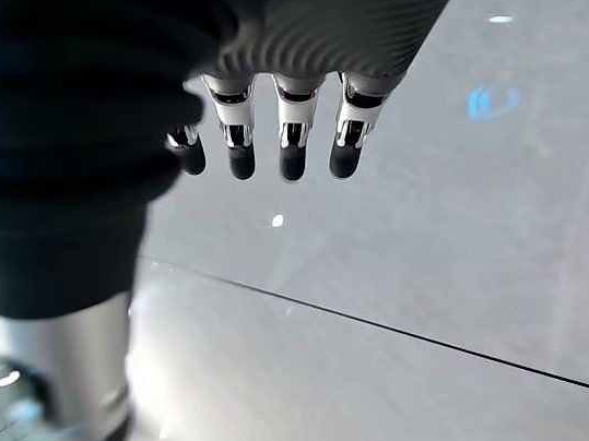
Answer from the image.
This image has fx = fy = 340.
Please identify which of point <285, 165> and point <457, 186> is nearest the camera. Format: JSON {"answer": "point <285, 165>"}
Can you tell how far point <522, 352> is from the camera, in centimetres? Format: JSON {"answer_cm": 55.7}
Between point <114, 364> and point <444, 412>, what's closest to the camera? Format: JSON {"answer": "point <114, 364>"}
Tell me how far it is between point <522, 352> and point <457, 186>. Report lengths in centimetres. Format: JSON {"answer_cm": 28.8}
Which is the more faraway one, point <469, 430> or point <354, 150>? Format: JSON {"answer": "point <469, 430>"}
